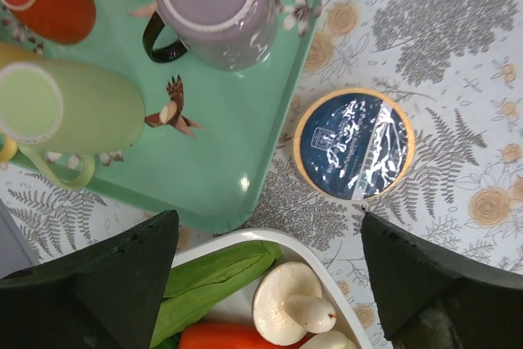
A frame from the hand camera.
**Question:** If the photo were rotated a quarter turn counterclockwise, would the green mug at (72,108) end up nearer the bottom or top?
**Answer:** bottom

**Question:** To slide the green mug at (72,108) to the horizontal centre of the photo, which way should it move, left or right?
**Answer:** right

